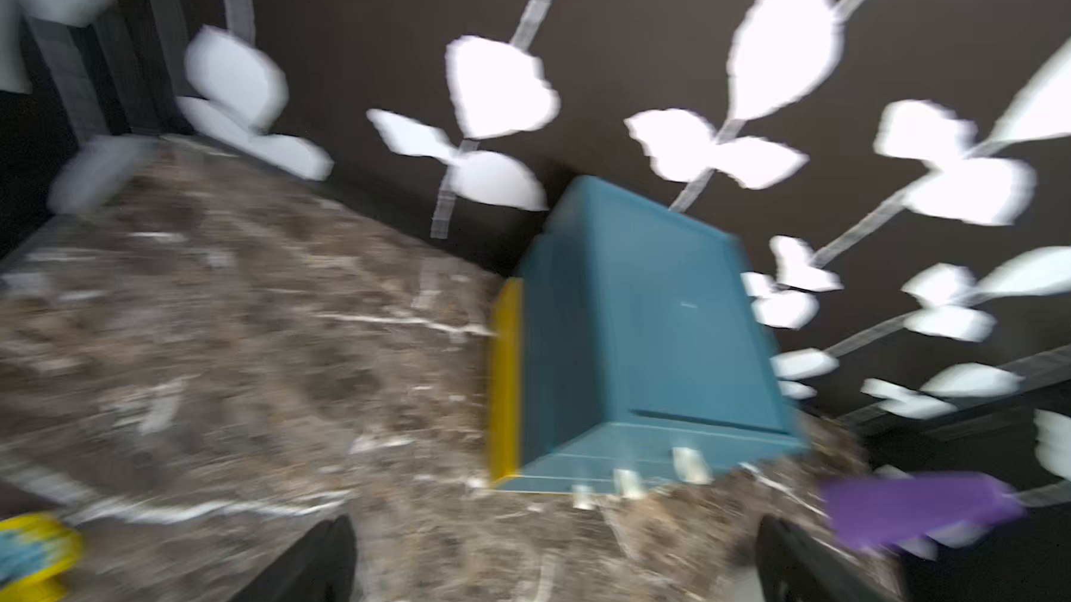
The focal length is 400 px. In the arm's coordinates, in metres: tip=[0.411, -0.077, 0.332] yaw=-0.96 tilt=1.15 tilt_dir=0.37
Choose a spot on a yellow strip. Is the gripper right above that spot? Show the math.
Yellow strip: at (507, 311)
Where the gripper would land: (375, 596)
Offset right in the picture ~ 0.073 m
Offset up in the picture ~ 0.259 m
Picture right, in the arm's axes = (cos(yaw), sin(yaw)) = (cos(-0.96), sin(-0.96)) = (0.574, -0.819)
Picture up, in the arm's axes = (-sin(yaw), cos(yaw)) = (0.819, 0.574)
Move = offset right * picture right + offset up * picture up = 0.073 * (0.574, -0.819) + 0.259 * (0.819, 0.574) = (0.254, 0.089) m
New position = tip + move = (0.411, -0.077) + (0.254, 0.089) = (0.665, 0.012) m
Length of the move = sqrt(0.254**2 + 0.089**2) = 0.269 m
Lined up (within 0.02 m)? 0.269 >= 0.02, so no
